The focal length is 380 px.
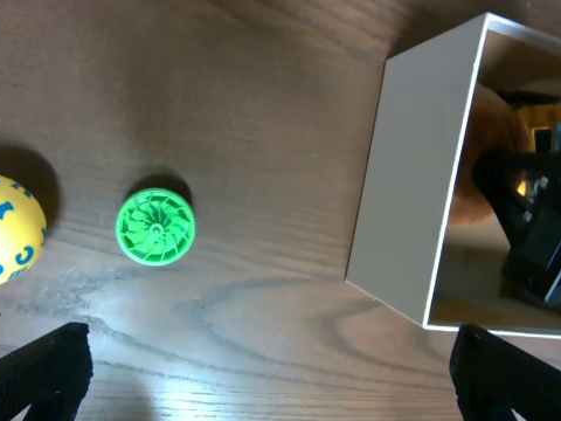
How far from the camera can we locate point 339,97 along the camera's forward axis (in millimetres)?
306

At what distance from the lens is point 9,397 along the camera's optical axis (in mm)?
65

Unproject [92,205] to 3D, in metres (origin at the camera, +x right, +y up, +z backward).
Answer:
(-0.129, 0.004, -0.256)

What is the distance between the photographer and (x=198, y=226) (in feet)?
0.92

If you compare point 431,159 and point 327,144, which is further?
point 327,144

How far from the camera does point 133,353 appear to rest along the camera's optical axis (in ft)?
0.90

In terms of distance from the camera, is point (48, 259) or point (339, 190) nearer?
point (48, 259)

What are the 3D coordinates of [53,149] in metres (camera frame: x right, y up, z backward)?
(-0.151, 0.041, -0.245)

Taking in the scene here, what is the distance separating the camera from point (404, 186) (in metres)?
0.26

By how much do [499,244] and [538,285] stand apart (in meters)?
0.19

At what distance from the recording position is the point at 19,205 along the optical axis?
7.94 inches

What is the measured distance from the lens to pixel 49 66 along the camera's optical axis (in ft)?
0.79

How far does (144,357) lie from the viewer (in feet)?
0.91

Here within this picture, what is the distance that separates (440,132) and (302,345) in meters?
0.20

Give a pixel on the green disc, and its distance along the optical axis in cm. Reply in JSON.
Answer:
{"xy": [157, 225], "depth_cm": 24.6}

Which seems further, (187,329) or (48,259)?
(187,329)

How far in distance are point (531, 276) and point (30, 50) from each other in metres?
0.32

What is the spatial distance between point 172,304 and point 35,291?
0.09m
